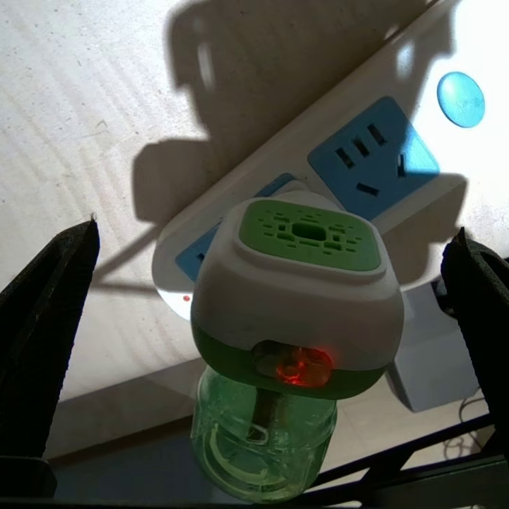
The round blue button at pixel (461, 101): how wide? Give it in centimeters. 1.3
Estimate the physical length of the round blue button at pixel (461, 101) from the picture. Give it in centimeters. 1.9
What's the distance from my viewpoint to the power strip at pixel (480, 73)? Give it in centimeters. 14.4
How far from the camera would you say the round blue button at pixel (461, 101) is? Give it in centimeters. 14.7
